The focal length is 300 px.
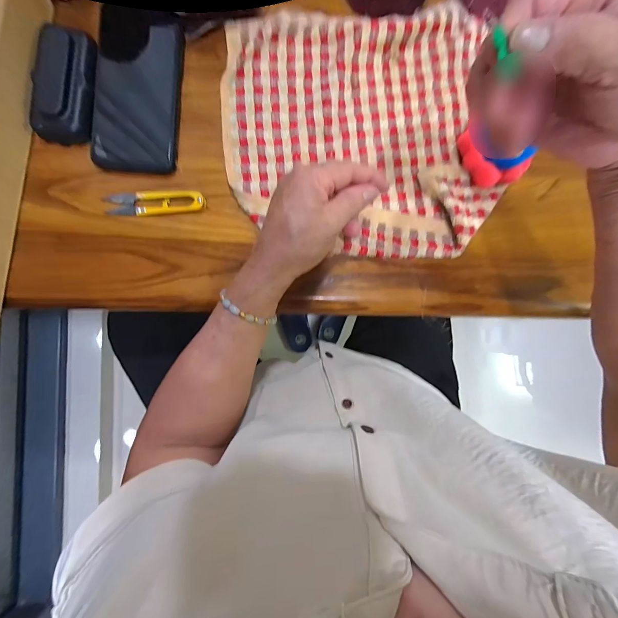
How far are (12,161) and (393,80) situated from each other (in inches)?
15.33

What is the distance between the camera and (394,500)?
195 mm

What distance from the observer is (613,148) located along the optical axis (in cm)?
17.3

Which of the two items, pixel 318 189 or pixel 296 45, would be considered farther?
pixel 296 45

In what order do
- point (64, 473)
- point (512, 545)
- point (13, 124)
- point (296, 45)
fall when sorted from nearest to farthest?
1. point (512, 545)
2. point (13, 124)
3. point (296, 45)
4. point (64, 473)

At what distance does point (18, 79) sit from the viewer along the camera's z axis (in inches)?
10.69

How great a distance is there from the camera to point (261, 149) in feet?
1.012

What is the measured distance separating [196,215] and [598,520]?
37.6 cm

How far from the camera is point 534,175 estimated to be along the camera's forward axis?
328mm

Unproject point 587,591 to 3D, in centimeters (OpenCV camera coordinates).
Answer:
(11.1, 11.2, 11.9)

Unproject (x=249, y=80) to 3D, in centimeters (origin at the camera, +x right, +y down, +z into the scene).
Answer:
(-6.3, -24.1, 31.0)

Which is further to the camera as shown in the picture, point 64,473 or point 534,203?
point 64,473

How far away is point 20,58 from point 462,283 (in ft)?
1.572

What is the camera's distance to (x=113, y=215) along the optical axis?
0.968ft

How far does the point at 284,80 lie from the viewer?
312mm

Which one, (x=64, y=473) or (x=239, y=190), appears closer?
(x=239, y=190)

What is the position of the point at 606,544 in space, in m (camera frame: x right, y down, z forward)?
(0.152, 0.120, 0.153)

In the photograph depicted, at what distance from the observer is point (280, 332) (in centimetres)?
103.2

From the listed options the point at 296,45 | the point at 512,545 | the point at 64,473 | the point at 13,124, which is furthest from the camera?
the point at 64,473

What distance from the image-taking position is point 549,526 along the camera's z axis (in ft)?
0.544

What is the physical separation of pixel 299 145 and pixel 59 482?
1222mm

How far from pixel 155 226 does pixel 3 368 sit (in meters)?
1.062

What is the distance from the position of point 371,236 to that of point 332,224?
89 mm
